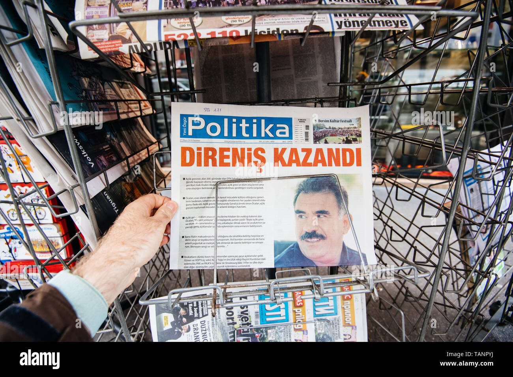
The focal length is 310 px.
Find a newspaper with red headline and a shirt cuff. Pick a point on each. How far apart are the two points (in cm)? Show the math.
Newspaper with red headline: at (270, 185), depth ≈ 53.8 cm
Shirt cuff: at (82, 299), depth ≈ 41.7 cm
Gap across the image ≈ 29.6 cm
Depth gap = 53.8 - 41.7 = 12.1 cm
Distance = √(gap across the image² + depth gap²) = √(29.6² + 12.1²) = 32.0 cm
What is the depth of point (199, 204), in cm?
52.8
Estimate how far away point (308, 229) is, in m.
0.535
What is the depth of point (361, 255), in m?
0.530
